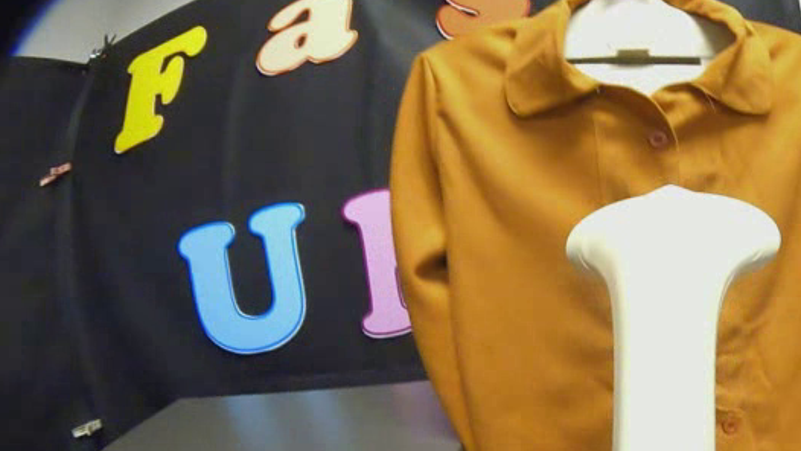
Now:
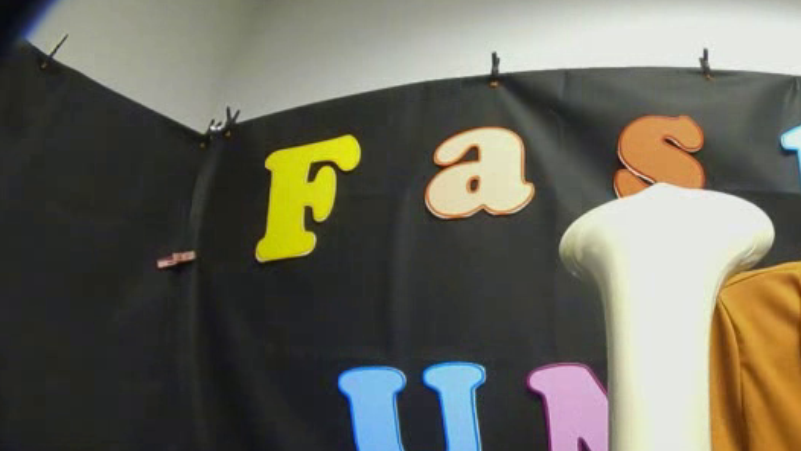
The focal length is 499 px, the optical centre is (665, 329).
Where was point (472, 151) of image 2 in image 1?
[304, 13]
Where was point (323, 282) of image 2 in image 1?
[165, 155]
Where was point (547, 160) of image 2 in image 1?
[374, 10]
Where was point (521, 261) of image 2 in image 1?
[341, 98]
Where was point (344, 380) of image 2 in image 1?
[184, 243]
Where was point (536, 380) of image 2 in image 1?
[351, 210]
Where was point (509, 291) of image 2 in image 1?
[328, 131]
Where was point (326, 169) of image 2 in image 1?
[176, 59]
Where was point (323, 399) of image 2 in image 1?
[168, 268]
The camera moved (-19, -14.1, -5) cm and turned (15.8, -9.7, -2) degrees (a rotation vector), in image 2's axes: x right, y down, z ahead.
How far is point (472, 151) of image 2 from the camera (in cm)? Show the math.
In image 1: (304, 13)
Lens distortion: too large to triangulate
Depth: about 97.0 cm
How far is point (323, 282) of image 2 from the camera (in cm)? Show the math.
In image 1: (165, 155)
Lens distortion: too large to triangulate
Depth: about 87.0 cm
